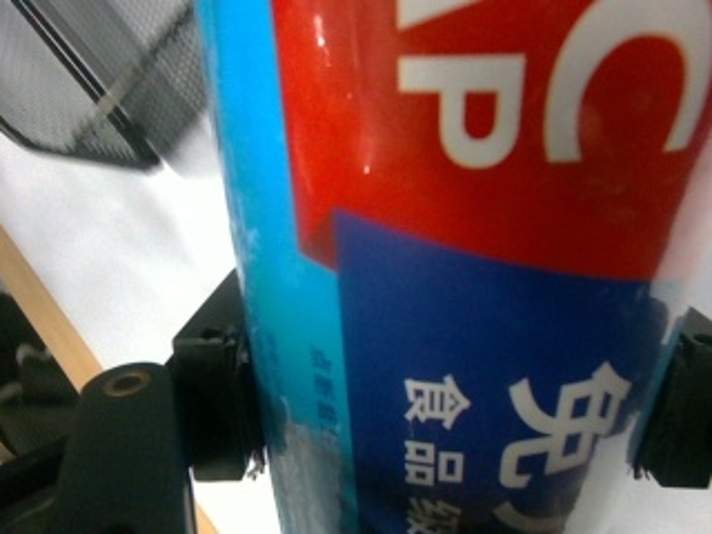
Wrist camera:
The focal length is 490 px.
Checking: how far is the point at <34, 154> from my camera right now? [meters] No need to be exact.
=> I'd say 0.27 m.
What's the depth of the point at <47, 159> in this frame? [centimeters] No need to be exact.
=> Around 27 cm.
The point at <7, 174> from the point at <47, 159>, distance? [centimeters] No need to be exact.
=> It's about 3 cm.
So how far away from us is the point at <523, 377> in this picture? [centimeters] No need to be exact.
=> 5 cm or so.
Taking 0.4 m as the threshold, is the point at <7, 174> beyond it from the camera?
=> No
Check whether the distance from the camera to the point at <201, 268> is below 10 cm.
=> No
